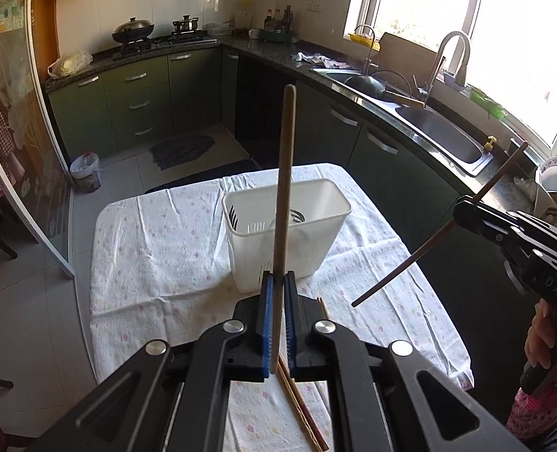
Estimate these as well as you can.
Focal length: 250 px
[INFO] farther from lens, the sink near [439, 133] or the white flowered cloth near [159, 257]: the sink
[INFO] distance camera to the light wooden chopstick near [284, 197]: 10.9 centimetres
[INFO] distance camera to the surface at [86, 168]: 124.9 centimetres
[INFO] viewer distance to the white slotted utensil holder near [319, 245]: 31.7 centimetres
[INFO] range to the surface at [474, 221]: 12.9 centimetres
[INFO] the surface at [388, 308] distance from lens: 37.1 centimetres
[INFO] Distance (the sink near [439, 133], the white flowered cloth near [159, 257]): 112.6 centimetres
[INFO] farther from camera (the surface at [159, 379] vs the surface at [280, 27]): the surface at [280, 27]
